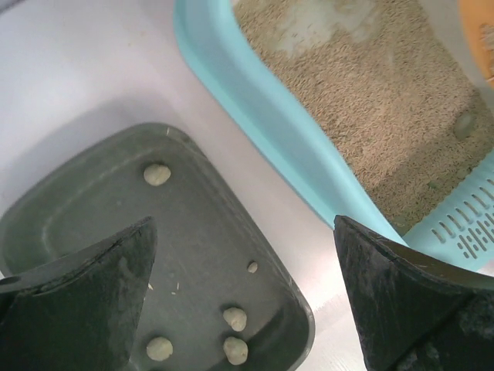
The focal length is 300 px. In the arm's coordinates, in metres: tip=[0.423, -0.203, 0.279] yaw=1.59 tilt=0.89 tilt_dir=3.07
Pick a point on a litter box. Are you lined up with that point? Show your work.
Litter box: at (455, 233)
Where the gripper would land, going straight down: (229, 203)
Error right in the picture ≈ 0.256 m
Error up in the picture ≈ -0.038 m
Picture right, in the arm's axes = (cos(yaw), sin(yaw)) = (cos(1.59), sin(1.59)) = (-0.019, 1.000)
Picture up, in the arm's axes = (-sin(yaw), cos(yaw)) = (-1.000, -0.019)
Move = error right · picture right + error up · picture up = 0.256 · (-0.019, 1.000) + (-0.038) · (-1.000, -0.019) = (0.033, 0.257) m
Goal = tip + move = (0.423, -0.203) + (0.033, 0.257) = (0.456, 0.054) m
Length of the move = √(0.033² + 0.257²) = 0.259 m
Lined up (within 0.02 m)? 0.259 ≥ 0.02, so no
